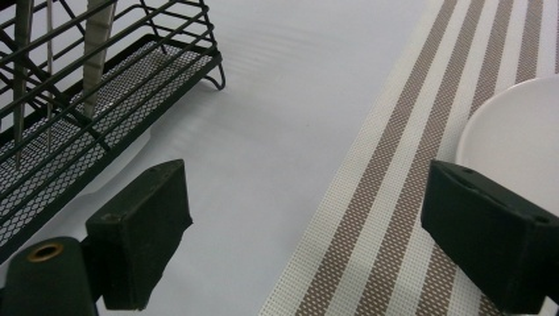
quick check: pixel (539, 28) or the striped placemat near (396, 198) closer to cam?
striped placemat near (396, 198)
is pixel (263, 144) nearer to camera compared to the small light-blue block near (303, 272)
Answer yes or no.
not in the image
